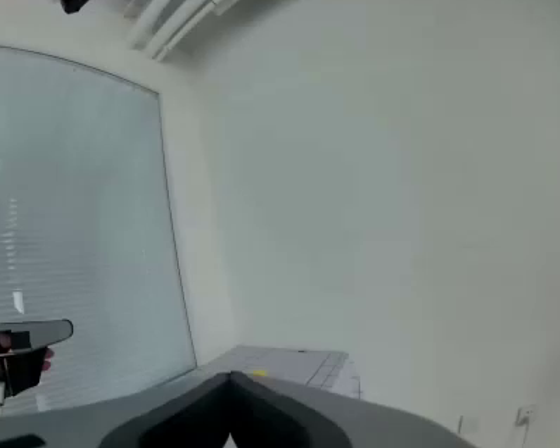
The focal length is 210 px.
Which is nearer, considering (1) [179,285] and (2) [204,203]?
(1) [179,285]

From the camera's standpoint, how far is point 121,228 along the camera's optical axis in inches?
28.69

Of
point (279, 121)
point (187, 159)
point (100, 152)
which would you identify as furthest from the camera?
point (187, 159)

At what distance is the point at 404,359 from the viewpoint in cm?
65.9

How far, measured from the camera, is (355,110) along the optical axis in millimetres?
877

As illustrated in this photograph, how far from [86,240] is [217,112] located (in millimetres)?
1092

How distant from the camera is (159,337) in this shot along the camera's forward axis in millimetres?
694

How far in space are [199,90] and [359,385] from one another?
6.526 feet

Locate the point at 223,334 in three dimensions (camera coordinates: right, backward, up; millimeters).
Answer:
(-280, -964, -565)

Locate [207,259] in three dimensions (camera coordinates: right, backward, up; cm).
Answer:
(-37.5, -105.4, -18.1)

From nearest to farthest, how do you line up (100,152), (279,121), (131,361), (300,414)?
(300,414) → (131,361) → (100,152) → (279,121)

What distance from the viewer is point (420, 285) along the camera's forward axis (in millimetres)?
690

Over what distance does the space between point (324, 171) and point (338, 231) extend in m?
0.258

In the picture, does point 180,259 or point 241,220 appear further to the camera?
point 241,220

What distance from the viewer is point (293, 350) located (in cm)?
85.8

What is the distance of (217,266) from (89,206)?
0.691 m

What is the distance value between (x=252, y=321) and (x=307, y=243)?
1.625 ft

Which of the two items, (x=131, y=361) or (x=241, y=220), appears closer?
(x=131, y=361)

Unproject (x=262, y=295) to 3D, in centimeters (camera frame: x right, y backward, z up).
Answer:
(-7.9, -99.9, -34.5)

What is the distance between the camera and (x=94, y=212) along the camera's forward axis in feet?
2.134

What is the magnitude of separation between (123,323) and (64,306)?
230mm

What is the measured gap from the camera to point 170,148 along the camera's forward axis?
42.90 inches

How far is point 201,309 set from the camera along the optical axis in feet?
2.983
